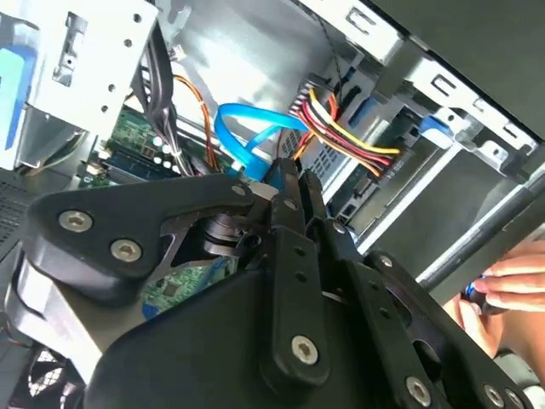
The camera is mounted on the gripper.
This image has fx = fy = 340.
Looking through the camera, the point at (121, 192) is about 83 mm away.
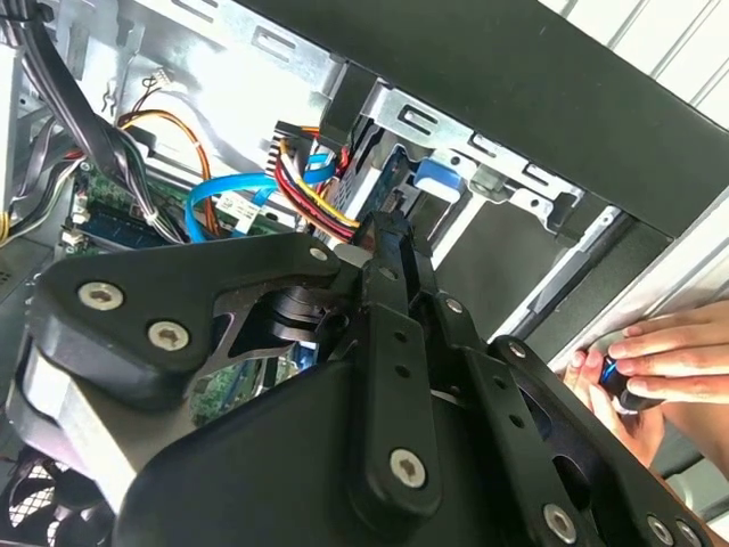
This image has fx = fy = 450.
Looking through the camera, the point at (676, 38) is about 288 mm away.
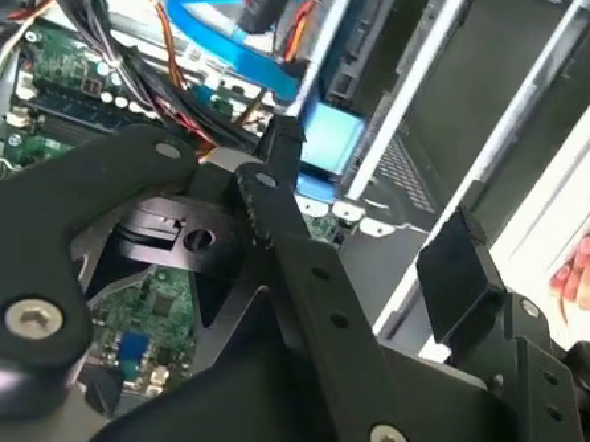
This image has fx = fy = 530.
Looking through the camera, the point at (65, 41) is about 331 mm away.
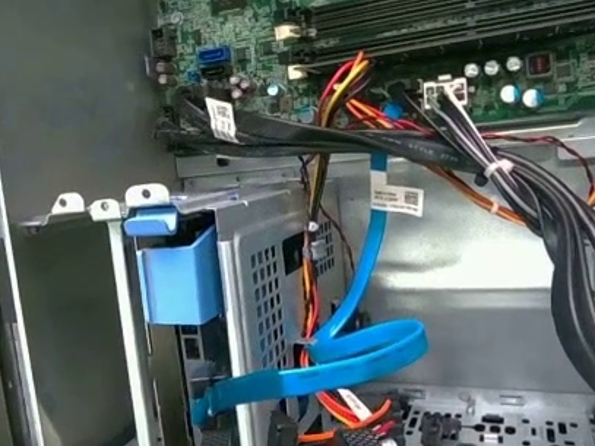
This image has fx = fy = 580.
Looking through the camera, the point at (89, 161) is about 264 mm away.
